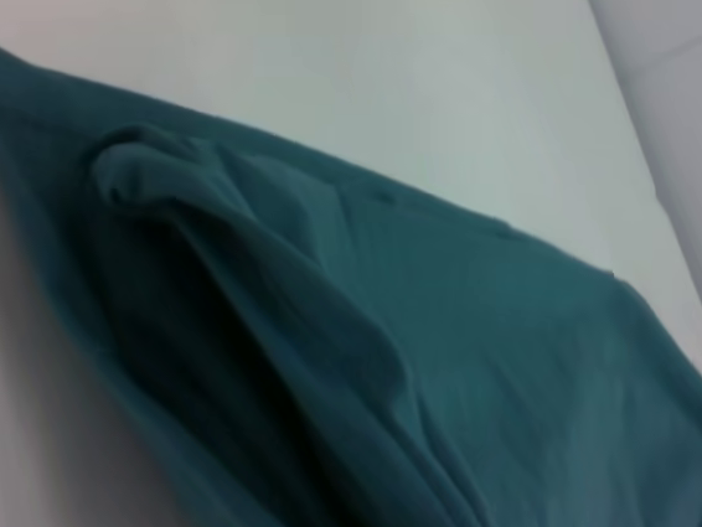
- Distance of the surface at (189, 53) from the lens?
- 31.1 centimetres
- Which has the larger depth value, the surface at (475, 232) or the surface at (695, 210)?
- the surface at (695, 210)
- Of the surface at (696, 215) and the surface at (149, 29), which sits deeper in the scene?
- the surface at (696, 215)
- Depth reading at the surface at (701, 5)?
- 96.1 centimetres
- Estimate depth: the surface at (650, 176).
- 92.9 centimetres
